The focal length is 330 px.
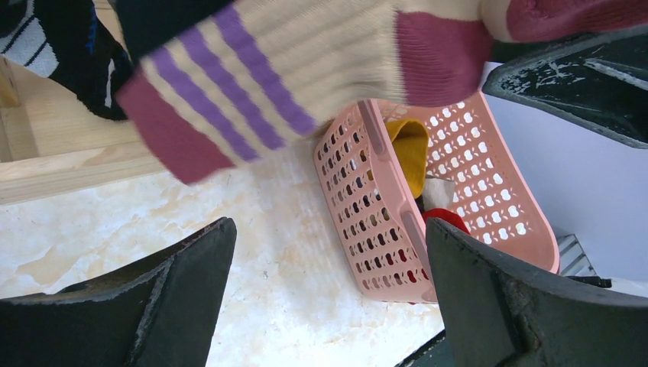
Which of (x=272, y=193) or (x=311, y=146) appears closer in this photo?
(x=272, y=193)

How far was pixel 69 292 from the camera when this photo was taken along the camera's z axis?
71mm

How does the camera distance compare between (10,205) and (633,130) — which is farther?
(10,205)

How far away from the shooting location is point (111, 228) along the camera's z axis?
325mm

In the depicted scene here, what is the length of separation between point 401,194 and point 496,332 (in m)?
0.213

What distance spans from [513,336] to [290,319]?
0.331m

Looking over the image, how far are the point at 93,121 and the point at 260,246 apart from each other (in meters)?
0.224

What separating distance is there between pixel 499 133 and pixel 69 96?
1.613 feet

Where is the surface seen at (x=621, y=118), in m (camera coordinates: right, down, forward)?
(0.129, -0.029, 0.144)

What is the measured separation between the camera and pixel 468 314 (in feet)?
0.340

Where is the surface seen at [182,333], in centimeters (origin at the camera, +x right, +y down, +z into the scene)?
(-4.4, 4.5, 9.7)

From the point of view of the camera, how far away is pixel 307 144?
0.474 metres

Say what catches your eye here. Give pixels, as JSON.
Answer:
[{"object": "striped cuff", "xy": [230, 92]}]

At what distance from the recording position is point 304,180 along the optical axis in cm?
45.1

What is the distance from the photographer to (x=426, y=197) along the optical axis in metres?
0.439

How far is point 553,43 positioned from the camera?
12.6 centimetres

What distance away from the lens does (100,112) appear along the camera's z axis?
333mm

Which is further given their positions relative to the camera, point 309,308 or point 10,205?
point 309,308
